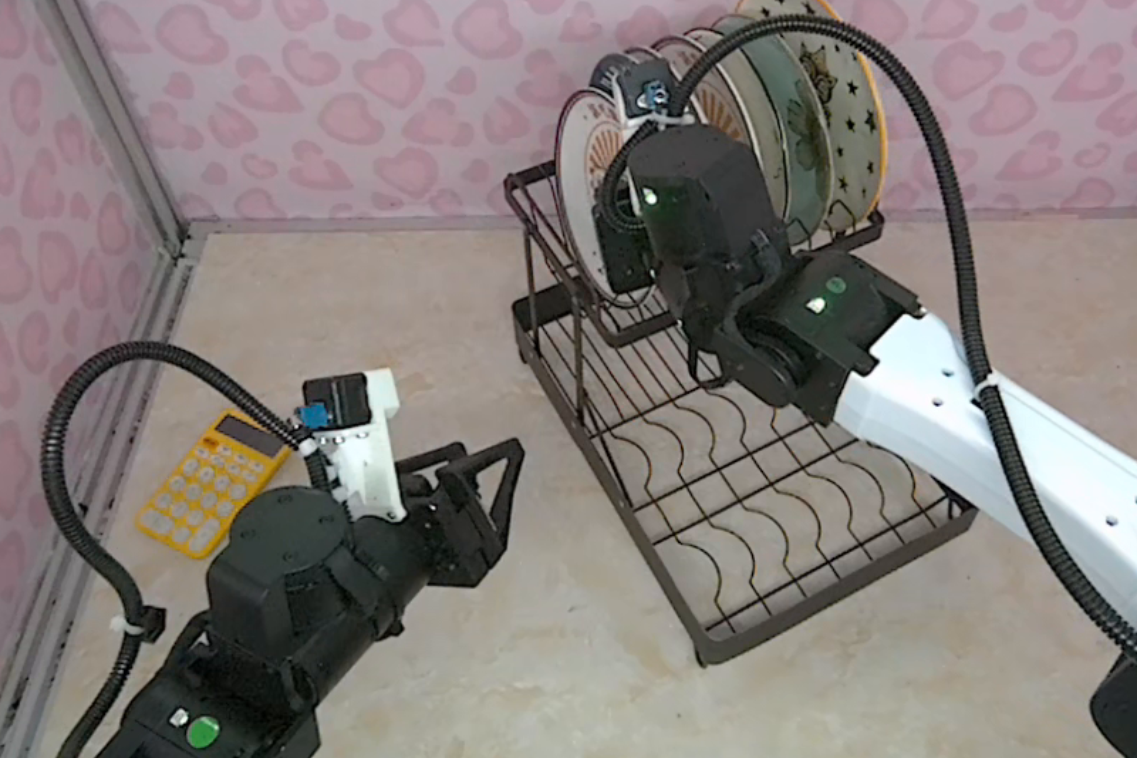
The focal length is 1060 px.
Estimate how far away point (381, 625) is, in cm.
61.0
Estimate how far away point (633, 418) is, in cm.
103.3
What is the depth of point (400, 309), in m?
1.170
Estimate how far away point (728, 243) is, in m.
0.558
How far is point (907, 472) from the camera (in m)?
0.995
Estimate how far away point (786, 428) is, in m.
1.021
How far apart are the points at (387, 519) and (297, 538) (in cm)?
10.7
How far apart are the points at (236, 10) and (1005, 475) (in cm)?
87.7
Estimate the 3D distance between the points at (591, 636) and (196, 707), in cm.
43.6
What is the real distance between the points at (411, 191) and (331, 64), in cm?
18.8
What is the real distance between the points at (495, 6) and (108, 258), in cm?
50.3
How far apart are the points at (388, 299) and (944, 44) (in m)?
0.650
